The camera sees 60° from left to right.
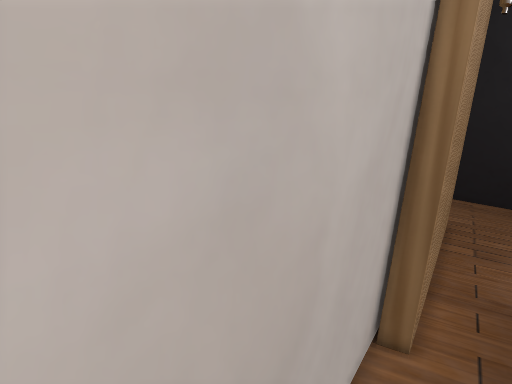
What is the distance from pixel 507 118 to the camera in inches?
136.45

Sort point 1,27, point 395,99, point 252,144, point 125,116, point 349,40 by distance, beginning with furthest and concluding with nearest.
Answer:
point 395,99 > point 349,40 > point 252,144 > point 125,116 > point 1,27

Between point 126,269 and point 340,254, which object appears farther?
point 340,254

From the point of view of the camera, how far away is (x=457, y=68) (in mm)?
838

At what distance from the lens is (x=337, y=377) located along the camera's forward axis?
2.156 feet

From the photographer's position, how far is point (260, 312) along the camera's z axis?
0.316m

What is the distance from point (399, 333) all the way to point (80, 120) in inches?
36.50

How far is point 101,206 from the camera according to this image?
0.155 meters

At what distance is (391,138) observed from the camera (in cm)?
69.2

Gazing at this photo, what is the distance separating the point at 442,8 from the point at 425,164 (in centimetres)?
29.8

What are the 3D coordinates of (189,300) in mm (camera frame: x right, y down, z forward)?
(-34, 55, 222)

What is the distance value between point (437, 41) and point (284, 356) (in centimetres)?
71.2

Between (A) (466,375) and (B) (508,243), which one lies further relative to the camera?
(B) (508,243)

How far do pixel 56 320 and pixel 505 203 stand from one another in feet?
12.994

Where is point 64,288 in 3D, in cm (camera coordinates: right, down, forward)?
(-6.4, 3.2, 14.7)

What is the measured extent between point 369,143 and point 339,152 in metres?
0.136

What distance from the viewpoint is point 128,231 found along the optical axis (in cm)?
17.1

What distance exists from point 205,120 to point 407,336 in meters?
0.865

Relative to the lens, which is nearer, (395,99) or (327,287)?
(327,287)

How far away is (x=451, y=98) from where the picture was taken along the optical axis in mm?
847

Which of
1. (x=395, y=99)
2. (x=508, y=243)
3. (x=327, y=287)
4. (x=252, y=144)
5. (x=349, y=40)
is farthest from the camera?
(x=508, y=243)

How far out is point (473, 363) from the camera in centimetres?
92.8

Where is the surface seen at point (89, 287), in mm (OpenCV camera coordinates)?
(-60, 34, 157)
